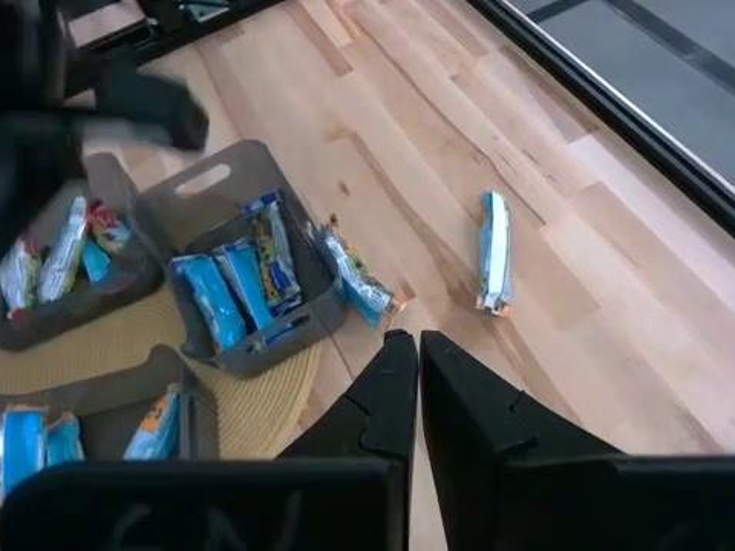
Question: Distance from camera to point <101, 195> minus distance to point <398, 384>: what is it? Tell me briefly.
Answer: About 18 inches further away.

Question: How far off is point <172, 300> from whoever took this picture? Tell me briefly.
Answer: Approximately 20 inches.

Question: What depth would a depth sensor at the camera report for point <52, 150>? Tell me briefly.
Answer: Estimated at 9 inches.

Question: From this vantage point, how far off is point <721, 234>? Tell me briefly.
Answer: Estimated at 17 inches.

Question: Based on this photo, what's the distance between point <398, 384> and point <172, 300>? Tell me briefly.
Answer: Looks like 19 inches.

